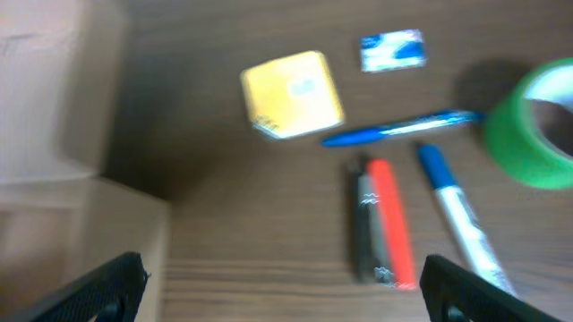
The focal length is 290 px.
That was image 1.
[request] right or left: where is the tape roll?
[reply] right
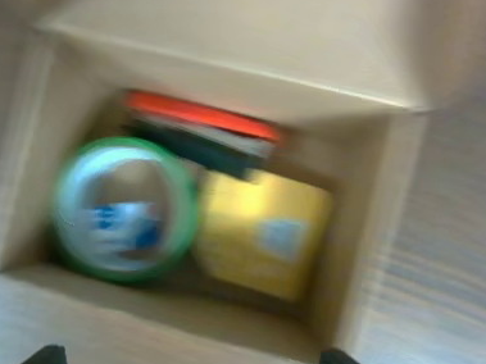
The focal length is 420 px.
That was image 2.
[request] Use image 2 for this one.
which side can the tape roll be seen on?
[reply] left
